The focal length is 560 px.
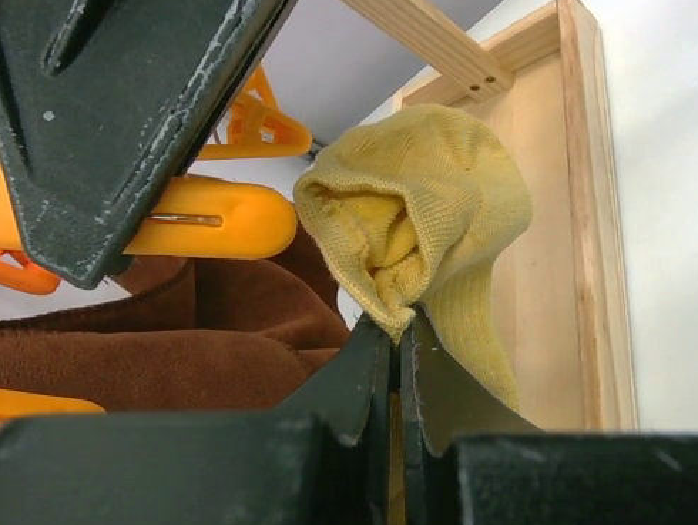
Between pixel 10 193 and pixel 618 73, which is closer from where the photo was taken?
pixel 10 193

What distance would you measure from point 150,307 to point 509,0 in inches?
22.32

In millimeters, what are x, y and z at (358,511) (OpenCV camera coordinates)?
(1, 25, 56)

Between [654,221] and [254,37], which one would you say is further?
[654,221]

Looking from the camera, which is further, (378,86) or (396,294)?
(378,86)

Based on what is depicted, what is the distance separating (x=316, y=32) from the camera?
741 millimetres

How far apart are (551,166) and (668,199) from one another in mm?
112

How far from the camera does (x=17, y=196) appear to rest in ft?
0.319

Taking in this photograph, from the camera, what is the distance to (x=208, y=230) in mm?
109

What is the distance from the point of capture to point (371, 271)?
136 millimetres

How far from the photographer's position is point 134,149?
3.85 inches

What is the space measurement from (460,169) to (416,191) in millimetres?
20

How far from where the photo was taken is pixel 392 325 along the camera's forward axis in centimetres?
12.3

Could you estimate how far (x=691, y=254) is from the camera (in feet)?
1.303

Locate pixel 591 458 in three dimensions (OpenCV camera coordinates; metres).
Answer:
(0.014, 0.011, 0.032)

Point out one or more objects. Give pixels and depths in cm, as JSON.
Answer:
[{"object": "yellow sock", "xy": [422, 213], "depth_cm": 13.1}]

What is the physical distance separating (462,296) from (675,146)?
14.94 inches

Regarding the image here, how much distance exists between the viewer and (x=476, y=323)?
152 millimetres
